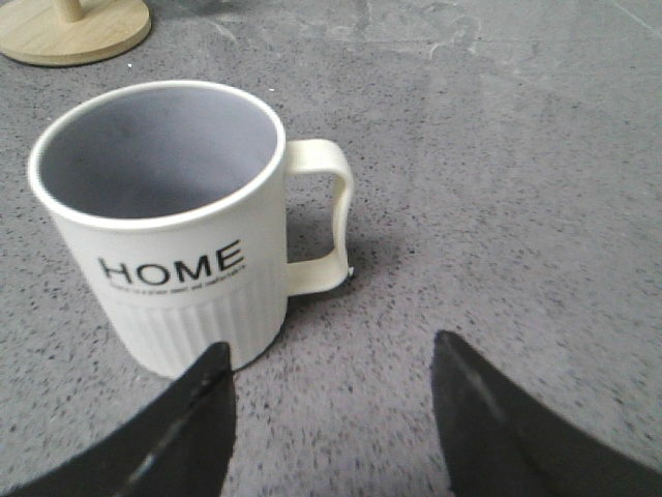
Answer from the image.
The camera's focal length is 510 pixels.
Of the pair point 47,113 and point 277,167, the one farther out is point 47,113.
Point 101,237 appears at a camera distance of 14.9 cm.
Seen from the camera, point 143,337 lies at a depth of 19.1 cm.
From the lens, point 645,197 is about 30.1 cm away.
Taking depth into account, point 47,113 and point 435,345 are 34.2 cm apart.
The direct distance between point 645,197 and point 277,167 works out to 24.3 cm.
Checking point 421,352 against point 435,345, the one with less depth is point 435,345.
